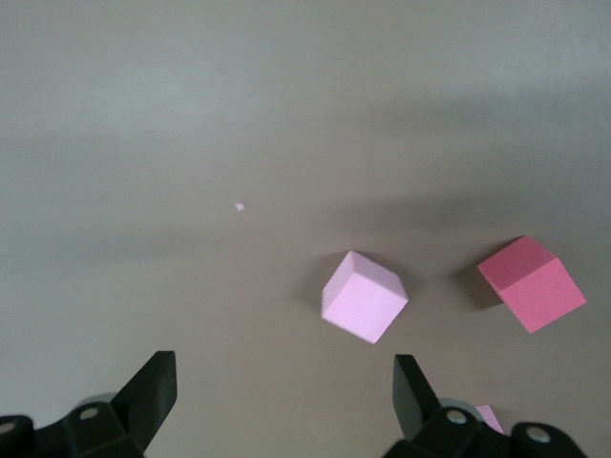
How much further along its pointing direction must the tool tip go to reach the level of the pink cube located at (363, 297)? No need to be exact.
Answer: Roughly 20 centimeters.
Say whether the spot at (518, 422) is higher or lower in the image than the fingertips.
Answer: In the image, the spot at (518, 422) appears lower than the fingertips.
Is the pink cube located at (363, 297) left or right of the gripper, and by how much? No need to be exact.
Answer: Best guess: 6 centimeters to the right.
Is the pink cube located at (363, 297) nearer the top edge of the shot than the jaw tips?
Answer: Yes.
